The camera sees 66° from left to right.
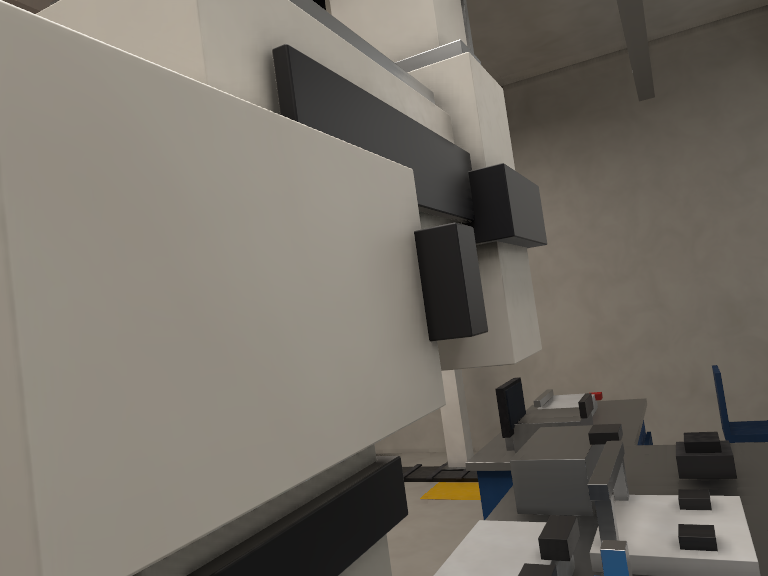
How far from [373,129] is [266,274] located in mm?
271

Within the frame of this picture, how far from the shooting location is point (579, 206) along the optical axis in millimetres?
6442

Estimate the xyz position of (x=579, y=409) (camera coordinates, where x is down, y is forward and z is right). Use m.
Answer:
(0.732, 3.540, 1.178)

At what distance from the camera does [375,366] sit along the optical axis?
42.5 centimetres

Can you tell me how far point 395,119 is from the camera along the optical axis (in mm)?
603

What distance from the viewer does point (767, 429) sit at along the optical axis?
434.9 centimetres

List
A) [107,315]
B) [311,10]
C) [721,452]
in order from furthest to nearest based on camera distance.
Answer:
[721,452]
[311,10]
[107,315]

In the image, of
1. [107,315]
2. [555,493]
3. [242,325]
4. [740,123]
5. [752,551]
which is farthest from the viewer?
[740,123]

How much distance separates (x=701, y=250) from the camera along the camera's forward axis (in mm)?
5921

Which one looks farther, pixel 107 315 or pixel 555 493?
pixel 555 493

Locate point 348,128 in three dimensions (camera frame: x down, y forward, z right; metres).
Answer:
(-0.138, 0.507, -0.031)

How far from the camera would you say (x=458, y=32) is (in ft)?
3.315

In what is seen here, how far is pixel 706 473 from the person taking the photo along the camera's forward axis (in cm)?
251.7

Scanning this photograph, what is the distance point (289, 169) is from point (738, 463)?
116.73 inches

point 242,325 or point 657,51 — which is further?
point 657,51

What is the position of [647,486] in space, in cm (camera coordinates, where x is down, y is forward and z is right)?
(85.2, 252.2, 113.1)

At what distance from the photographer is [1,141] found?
20.6cm

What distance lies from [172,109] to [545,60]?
6655 millimetres

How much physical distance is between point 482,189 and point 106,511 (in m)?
0.658

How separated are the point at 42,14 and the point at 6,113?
0.318 m

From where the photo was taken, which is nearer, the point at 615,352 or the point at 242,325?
the point at 242,325

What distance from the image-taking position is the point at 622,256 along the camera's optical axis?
20.516 ft

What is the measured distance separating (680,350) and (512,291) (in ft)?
19.505
